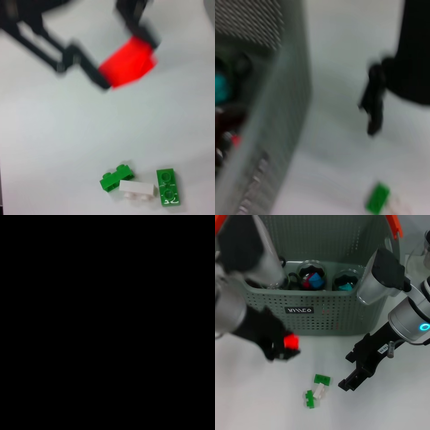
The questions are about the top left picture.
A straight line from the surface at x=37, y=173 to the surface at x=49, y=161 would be 1.8 cm long.
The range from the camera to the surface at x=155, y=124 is 28.0 cm.
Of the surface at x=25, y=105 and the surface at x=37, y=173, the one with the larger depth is the surface at x=25, y=105.
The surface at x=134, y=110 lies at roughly 29.4 cm from the camera.
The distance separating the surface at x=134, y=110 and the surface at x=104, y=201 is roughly 9.9 cm.
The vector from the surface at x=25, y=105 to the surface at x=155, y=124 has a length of 16.6 cm.
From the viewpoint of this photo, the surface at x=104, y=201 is 26.1 cm away.
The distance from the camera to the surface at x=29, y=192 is 28.8 cm.
